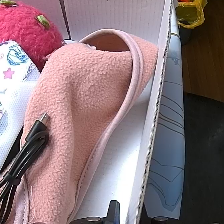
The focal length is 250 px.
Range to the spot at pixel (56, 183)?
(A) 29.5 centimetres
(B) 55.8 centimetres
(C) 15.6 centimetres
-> C
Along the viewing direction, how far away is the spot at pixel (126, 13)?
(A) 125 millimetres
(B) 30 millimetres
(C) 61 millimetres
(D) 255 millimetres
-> D
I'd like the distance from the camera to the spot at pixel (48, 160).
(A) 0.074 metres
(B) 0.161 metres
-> B
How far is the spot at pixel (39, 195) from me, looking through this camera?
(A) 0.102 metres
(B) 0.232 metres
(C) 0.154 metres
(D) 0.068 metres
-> C
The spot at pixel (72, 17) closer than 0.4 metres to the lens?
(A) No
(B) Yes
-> B
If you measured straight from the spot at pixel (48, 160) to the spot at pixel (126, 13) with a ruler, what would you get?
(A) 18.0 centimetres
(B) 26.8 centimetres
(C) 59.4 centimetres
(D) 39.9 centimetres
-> A
